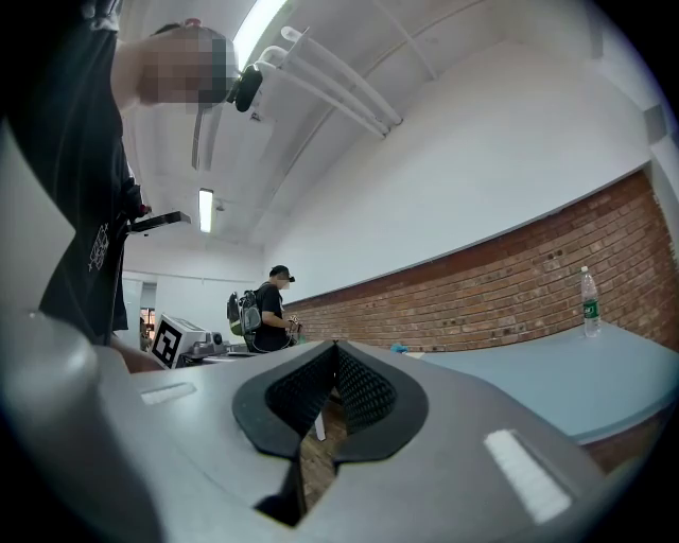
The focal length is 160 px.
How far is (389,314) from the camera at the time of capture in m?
1.265

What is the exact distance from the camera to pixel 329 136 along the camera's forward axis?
152.7 cm

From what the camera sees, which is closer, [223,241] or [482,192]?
[482,192]

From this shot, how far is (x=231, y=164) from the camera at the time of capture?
1.358 metres

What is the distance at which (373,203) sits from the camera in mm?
1332

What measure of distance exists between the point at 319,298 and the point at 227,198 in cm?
231.0

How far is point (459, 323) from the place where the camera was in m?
0.857

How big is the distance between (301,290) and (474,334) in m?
1.976

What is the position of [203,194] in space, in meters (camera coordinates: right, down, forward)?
(-1.879, -1.087, 1.728)

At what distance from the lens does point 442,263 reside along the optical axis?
0.981m

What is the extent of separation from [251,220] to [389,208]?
288.4 centimetres

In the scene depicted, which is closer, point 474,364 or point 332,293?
point 474,364

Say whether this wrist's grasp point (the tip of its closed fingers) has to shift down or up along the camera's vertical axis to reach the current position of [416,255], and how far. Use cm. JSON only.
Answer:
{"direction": "up", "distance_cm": 17.1}

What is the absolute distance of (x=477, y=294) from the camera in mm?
793

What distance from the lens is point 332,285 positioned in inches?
66.64

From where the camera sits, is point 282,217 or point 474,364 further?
point 282,217

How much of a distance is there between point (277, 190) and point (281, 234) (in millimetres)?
982

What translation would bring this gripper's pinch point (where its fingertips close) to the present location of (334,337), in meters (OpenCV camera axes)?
(-0.039, 0.686, 1.663)

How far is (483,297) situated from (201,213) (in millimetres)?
3527

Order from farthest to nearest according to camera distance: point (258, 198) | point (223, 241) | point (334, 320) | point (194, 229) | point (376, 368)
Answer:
1. point (223, 241)
2. point (194, 229)
3. point (258, 198)
4. point (334, 320)
5. point (376, 368)

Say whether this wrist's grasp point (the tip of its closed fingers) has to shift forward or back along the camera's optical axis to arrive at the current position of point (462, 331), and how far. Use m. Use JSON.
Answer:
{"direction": "forward", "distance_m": 0.733}

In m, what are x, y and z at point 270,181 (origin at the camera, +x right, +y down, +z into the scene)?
(-1.064, -1.410, 2.210)

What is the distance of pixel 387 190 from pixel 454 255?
2.401ft

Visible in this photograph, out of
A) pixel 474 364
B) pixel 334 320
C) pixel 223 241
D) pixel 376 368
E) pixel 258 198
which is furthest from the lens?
pixel 223 241

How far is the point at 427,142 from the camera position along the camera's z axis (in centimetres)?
94.9

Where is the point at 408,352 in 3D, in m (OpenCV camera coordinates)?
(0.518, 0.590, 1.074)

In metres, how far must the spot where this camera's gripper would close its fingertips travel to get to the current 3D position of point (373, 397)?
0.047
